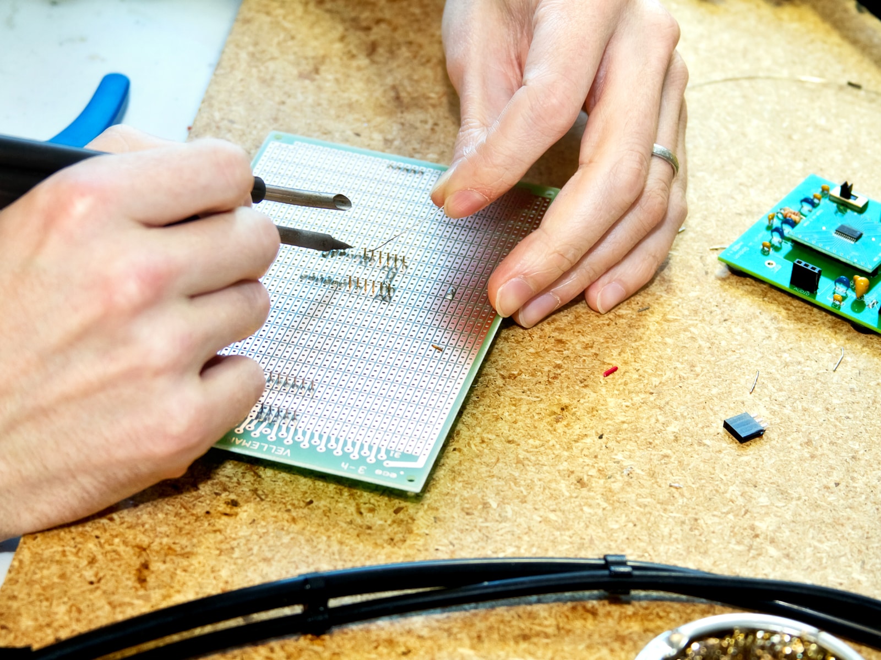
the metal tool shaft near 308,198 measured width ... 0.5 centimeters
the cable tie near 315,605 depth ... 34.3 centimeters
